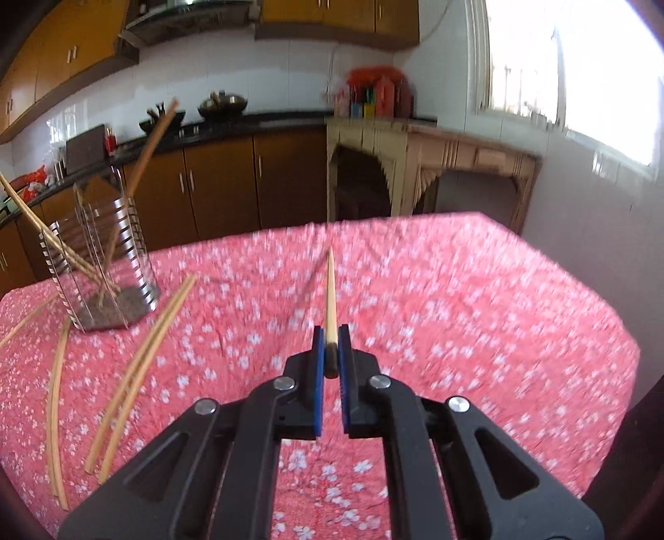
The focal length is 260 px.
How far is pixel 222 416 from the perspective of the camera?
6.6 centimetres

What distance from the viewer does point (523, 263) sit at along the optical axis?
348 millimetres

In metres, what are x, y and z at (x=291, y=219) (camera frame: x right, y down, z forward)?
(-0.235, -0.302, 1.465)

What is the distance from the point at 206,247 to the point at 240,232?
1.112 meters

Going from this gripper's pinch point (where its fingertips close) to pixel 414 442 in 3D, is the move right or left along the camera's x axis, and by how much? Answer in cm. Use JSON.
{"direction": "right", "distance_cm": 2.0}

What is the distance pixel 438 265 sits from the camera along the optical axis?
0.330 metres

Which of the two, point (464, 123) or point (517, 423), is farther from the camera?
point (464, 123)

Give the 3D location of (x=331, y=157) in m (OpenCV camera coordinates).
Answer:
(0.003, -0.580, 1.213)

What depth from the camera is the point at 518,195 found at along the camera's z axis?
0.883 meters

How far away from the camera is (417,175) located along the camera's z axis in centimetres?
67.0

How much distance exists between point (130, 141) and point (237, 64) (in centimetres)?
91.7

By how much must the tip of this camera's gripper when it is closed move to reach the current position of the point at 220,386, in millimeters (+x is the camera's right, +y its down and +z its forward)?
(-88, 54, 43)

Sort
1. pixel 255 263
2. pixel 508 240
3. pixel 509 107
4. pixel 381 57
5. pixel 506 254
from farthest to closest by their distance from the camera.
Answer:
pixel 381 57 → pixel 509 107 → pixel 508 240 → pixel 506 254 → pixel 255 263

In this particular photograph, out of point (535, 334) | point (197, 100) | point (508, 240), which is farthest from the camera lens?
point (197, 100)

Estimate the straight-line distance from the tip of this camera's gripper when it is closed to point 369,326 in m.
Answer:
0.113

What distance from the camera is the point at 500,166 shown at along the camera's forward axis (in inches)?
28.67

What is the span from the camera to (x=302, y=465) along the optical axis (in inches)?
4.99

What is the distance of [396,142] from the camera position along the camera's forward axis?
64.4 centimetres

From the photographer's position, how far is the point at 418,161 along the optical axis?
644 mm

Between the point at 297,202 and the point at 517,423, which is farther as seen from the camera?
the point at 297,202

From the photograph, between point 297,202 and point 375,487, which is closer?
point 375,487

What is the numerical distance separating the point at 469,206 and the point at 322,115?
1.215 metres

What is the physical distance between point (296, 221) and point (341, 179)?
1.189 feet

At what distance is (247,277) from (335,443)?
0.695 ft

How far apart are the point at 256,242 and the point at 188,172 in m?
1.066

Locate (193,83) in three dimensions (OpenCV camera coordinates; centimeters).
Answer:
(-93.8, -127.7, 119.6)

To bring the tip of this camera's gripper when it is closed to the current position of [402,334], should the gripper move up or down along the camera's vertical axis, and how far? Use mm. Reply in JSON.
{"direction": "down", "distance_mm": 22}
